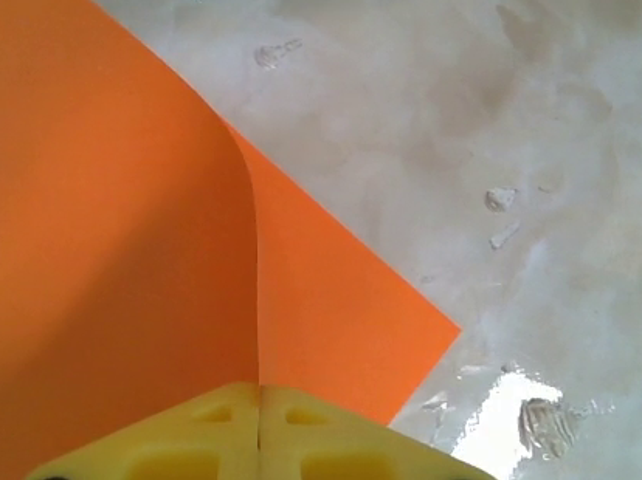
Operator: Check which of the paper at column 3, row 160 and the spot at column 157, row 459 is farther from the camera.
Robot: I think the paper at column 3, row 160.
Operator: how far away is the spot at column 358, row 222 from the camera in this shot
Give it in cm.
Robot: Roughly 15 cm from the viewpoint.
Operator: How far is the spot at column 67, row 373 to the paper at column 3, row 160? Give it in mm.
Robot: Looks like 51 mm.
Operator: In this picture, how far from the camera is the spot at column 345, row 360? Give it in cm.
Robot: It's 15 cm away.
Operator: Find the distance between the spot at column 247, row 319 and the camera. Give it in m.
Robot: I'd say 0.14 m.
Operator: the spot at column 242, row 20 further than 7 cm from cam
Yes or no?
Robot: Yes.
